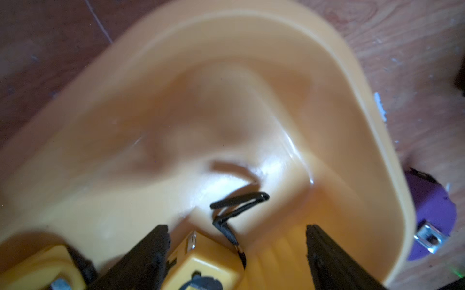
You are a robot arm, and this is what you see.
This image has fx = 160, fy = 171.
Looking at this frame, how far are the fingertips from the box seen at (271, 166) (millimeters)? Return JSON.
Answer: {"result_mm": 57}
